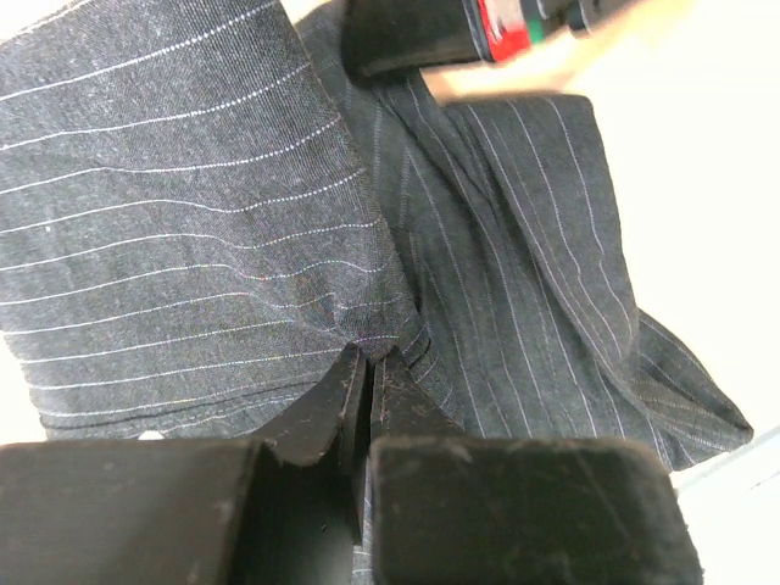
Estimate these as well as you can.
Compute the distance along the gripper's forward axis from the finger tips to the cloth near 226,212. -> 2.6 centimeters
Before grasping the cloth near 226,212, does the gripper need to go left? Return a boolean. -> true
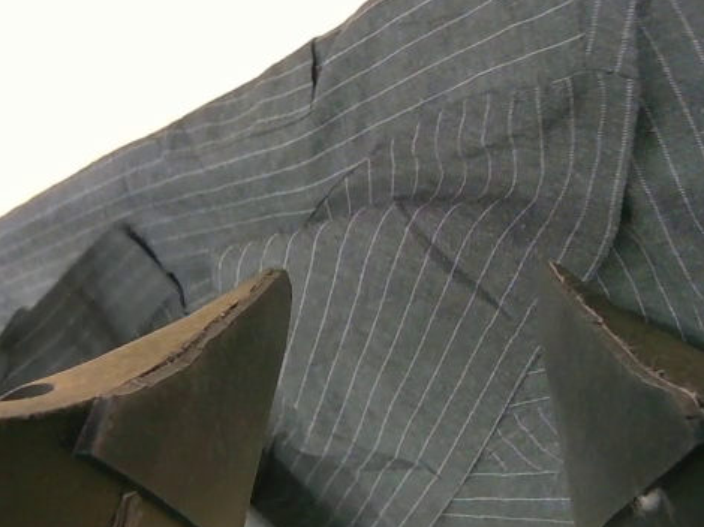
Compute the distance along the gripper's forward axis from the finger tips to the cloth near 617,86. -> 7.8 centimeters
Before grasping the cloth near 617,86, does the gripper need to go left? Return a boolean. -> false
